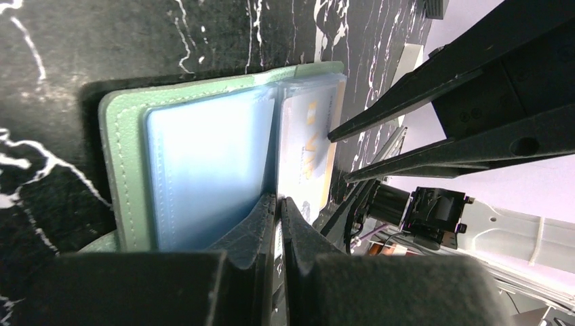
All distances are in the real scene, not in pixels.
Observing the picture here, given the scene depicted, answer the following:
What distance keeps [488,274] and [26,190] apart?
0.086m

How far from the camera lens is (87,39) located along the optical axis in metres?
0.065

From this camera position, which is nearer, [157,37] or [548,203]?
[157,37]

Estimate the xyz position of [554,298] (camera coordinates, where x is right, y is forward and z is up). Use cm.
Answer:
(62.4, 66.5, -30.3)

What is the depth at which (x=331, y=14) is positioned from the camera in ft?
0.559

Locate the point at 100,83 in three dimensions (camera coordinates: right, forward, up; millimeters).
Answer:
(-44, 70, 20)

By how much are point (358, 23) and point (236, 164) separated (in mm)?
159

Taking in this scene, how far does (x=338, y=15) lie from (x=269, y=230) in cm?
14.5

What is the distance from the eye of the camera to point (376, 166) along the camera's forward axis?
0.512 feet

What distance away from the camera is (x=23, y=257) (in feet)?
0.220

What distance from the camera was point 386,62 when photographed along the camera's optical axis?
0.333 meters

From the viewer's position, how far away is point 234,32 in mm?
105

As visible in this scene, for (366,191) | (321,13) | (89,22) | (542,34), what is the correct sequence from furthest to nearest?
1. (366,191)
2. (321,13)
3. (542,34)
4. (89,22)

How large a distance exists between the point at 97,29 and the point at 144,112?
2.2 centimetres

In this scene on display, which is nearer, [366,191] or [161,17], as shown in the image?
[161,17]

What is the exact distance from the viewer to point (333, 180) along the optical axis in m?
0.288

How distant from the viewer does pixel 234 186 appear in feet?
0.391

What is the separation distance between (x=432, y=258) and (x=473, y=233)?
0.442m

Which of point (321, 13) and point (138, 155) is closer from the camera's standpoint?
point (138, 155)

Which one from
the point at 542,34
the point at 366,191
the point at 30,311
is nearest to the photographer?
the point at 30,311

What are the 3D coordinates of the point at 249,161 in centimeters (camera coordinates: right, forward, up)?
(-1.4, 12.4, 0.2)

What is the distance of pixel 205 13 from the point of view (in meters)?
0.091
